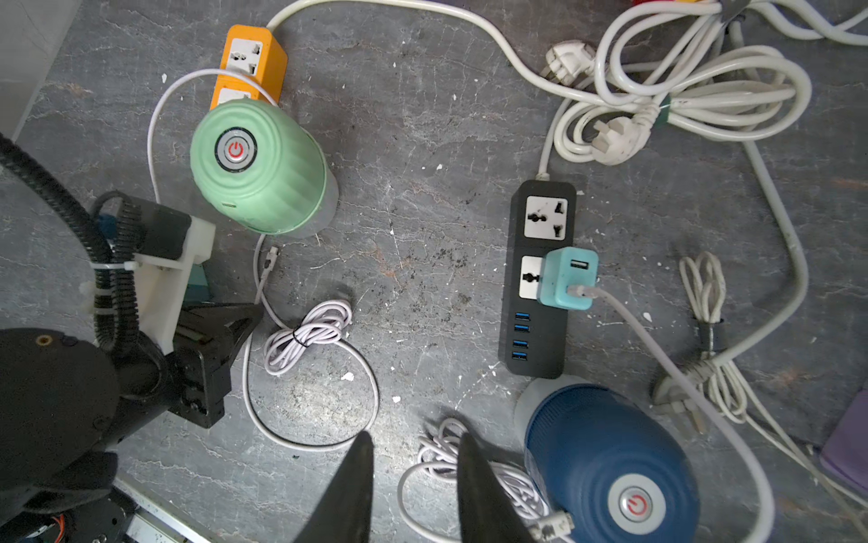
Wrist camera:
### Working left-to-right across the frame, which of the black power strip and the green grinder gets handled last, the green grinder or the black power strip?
the black power strip

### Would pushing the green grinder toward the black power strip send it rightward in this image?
yes

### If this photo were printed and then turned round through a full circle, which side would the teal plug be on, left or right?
right

